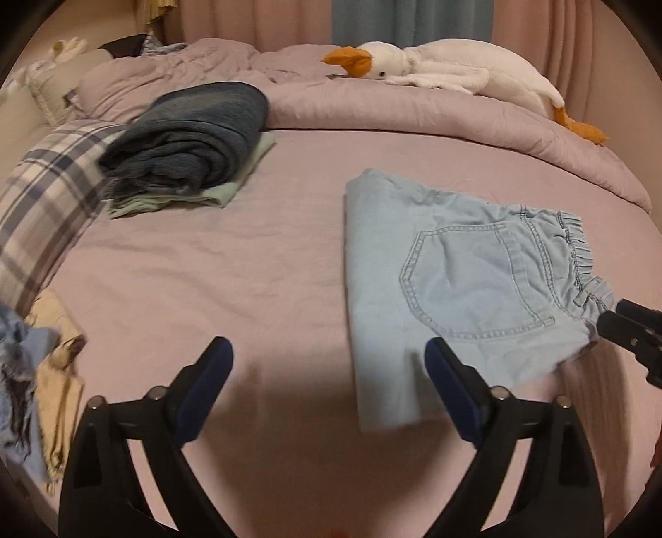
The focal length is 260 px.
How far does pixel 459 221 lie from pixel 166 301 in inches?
10.46

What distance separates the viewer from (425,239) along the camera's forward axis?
7.23 inches

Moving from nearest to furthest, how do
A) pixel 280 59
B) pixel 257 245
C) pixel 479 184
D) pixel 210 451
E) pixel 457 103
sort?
pixel 210 451 < pixel 257 245 < pixel 479 184 < pixel 457 103 < pixel 280 59

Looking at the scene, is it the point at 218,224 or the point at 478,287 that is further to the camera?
the point at 218,224

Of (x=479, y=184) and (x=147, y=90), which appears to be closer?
(x=479, y=184)

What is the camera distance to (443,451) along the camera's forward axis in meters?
0.12

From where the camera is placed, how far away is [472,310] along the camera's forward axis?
5.98 inches

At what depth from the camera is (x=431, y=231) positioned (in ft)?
0.62

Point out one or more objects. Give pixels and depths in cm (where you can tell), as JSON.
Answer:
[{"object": "rolled pink duvet", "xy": [414, 108], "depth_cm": 36.5}, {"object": "white plush goose", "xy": [435, 70], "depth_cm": 45.5}, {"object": "plaid pillow", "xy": [46, 207]}, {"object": "light blue denim pants", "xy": [455, 282], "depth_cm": 16.4}]

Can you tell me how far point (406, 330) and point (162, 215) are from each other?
12.41 inches

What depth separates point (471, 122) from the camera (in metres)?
0.36

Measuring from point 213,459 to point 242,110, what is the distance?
14.80 inches

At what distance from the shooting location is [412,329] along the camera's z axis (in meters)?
0.15

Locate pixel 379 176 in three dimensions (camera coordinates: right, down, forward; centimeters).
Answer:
(4.3, -8.5, 21.8)

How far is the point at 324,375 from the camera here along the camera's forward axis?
158 mm

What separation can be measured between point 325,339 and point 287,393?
1.84 inches

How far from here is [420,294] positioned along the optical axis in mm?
164

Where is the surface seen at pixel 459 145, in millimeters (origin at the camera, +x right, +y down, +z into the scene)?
(226, -222, 372)
